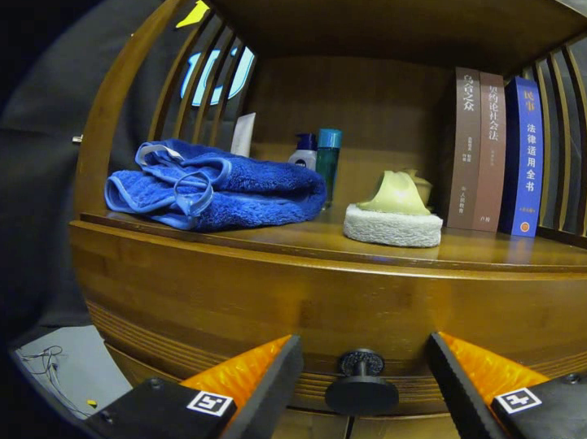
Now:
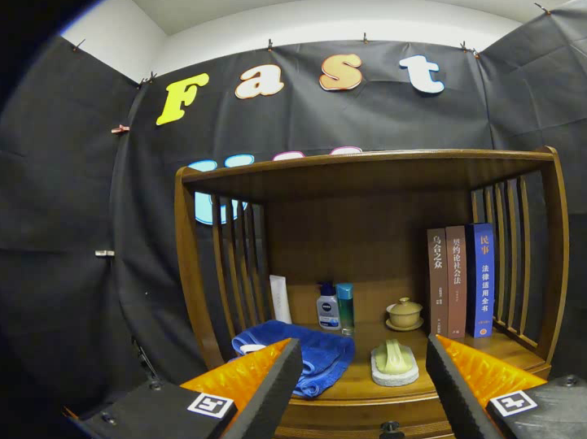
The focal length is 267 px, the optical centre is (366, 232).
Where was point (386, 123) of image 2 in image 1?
hidden
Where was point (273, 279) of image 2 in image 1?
[242, 120]
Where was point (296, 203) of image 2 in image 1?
[297, 57]
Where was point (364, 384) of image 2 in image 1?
[321, 236]
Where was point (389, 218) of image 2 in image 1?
[405, 83]
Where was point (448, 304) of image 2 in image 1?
[478, 166]
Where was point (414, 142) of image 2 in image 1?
hidden
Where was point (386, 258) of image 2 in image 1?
[393, 126]
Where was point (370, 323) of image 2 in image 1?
hidden
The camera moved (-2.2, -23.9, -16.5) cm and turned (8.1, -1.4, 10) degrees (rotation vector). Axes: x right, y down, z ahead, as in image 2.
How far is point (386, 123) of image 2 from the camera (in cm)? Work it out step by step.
Match in image 1: hidden, so can't triangulate
Depth ~ 103.2 cm
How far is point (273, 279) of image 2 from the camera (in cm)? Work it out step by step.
Match in image 1: (242, 120)
Lens distortion: too large to triangulate
Depth ~ 56.6 cm
